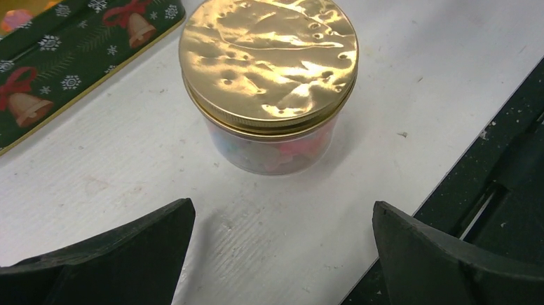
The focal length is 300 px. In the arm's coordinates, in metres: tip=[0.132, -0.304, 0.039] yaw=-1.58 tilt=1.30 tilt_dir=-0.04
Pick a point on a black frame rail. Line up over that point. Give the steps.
Black frame rail: pixel (502, 189)
Where the gripper would land: (279, 220)
Gap right in the picture: about 0.146 m
Gap up in the picture: about 0.024 m
Picture right, in the arm's axes = (cos(yaw), sin(yaw)) = (cos(-1.58), sin(-1.58)) = (-0.009, -1.000)
Picture up, in the arm's axes = (-sin(yaw), cos(yaw)) = (1.000, -0.009)
Move = gap right * picture right + gap up * picture up = 0.146 * (-0.009, -1.000) + 0.024 * (1.000, -0.009) = (0.023, -0.146) m
New position = tip + move = (0.132, -0.304) + (0.023, -0.146) = (0.155, -0.450) m
Distance to move = sqrt(0.023^2 + (-0.146)^2) = 0.148 m
Lined up already (within 0.02 m)? 0.148 >= 0.02, so no
